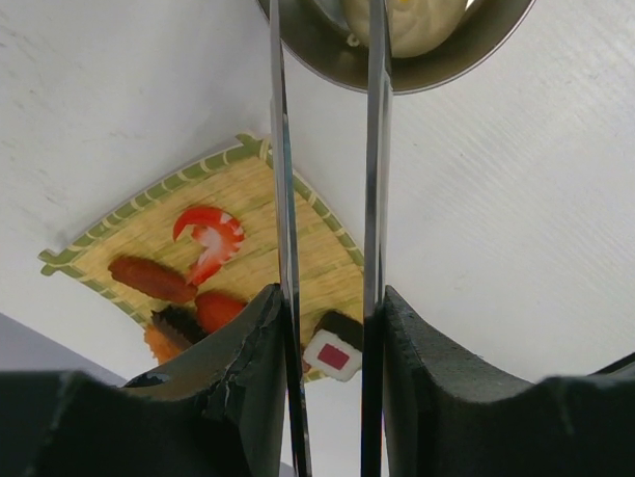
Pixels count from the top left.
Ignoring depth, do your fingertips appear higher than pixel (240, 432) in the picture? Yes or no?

yes

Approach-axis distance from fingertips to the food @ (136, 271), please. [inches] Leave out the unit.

5

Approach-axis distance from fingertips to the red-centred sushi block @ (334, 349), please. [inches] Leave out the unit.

3

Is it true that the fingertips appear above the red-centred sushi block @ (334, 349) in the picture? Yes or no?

yes

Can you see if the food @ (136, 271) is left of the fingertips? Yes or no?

yes

